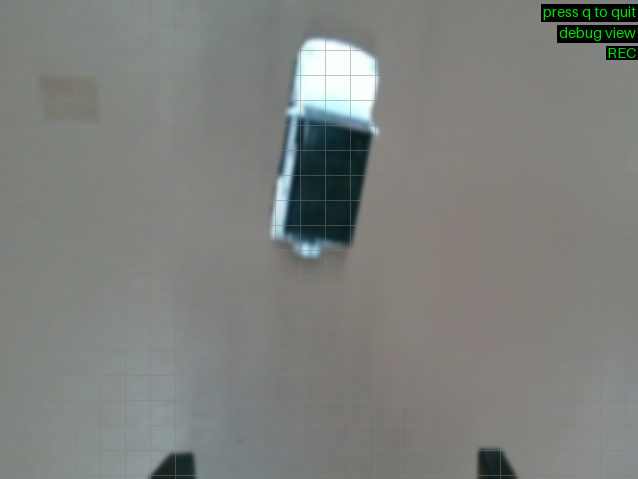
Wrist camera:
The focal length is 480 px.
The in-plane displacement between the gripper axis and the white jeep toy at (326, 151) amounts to 1 inch left and 5 inches up.
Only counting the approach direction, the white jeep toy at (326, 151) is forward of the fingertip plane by 5 inches.
